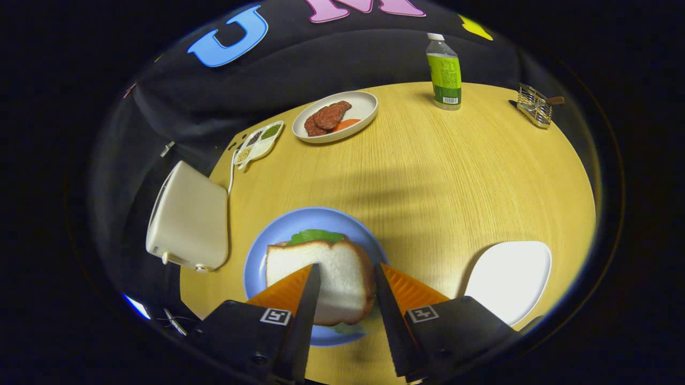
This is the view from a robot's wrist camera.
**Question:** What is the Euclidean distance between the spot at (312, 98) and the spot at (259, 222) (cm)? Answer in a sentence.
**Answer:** A straight line from the spot at (312, 98) to the spot at (259, 222) would be 50.3 cm long.

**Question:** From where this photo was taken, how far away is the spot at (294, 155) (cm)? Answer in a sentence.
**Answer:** The range from the camera to the spot at (294, 155) is 34.8 cm.

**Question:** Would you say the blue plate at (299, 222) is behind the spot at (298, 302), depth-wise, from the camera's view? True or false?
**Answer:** true

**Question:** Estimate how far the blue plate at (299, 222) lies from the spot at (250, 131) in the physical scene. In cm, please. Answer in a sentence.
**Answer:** Measured in 3D, the distance from the spot at (250, 131) to the blue plate at (299, 222) is 57.6 cm.

